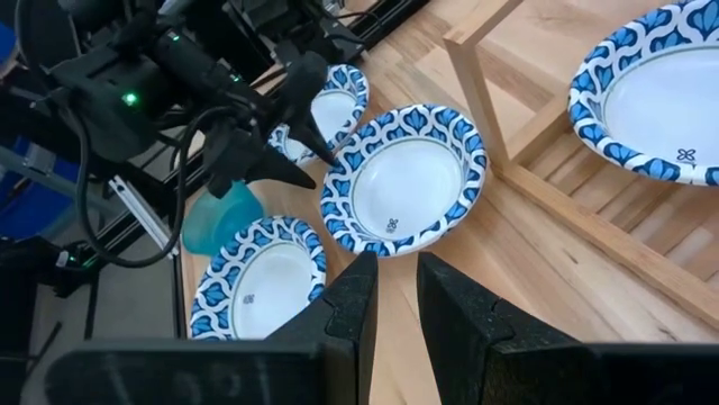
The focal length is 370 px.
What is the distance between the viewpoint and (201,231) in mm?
508

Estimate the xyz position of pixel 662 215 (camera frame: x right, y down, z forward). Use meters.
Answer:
(0.235, 0.007, 0.283)

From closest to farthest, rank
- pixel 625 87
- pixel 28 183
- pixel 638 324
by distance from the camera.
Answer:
1. pixel 638 324
2. pixel 625 87
3. pixel 28 183

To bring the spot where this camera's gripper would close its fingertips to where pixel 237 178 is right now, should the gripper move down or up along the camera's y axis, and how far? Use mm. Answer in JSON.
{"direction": "up", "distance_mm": 44}

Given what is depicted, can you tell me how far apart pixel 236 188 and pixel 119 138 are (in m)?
0.244

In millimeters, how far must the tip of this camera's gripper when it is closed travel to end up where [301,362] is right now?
77

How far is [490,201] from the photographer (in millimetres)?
365

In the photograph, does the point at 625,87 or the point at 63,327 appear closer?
the point at 625,87

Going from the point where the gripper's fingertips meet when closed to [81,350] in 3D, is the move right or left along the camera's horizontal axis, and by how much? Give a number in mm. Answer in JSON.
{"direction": "left", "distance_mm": 37}

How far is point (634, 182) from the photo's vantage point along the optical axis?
12.02 inches

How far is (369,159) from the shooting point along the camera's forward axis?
0.452 m

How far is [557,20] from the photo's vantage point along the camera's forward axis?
17.32 inches

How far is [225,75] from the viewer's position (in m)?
0.338

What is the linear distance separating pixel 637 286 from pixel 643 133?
12.9 centimetres

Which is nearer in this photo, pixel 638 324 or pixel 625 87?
pixel 638 324

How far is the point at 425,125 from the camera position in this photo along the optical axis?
411 millimetres

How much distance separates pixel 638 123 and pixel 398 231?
0.237 meters

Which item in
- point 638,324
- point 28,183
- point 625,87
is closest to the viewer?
point 638,324

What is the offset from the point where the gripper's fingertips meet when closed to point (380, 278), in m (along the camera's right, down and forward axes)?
(0.006, 0.057, 0.272)

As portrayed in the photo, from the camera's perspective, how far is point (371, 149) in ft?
1.473

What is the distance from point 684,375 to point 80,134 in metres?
0.357

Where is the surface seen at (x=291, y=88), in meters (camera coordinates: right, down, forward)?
(-0.067, -0.108, 0.334)

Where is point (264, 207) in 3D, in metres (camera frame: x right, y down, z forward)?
(-0.146, 0.002, 0.535)

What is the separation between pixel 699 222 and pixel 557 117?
0.142 metres

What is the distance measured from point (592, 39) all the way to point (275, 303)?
469 millimetres

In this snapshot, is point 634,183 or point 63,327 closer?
point 634,183

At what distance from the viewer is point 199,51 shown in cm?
32.3
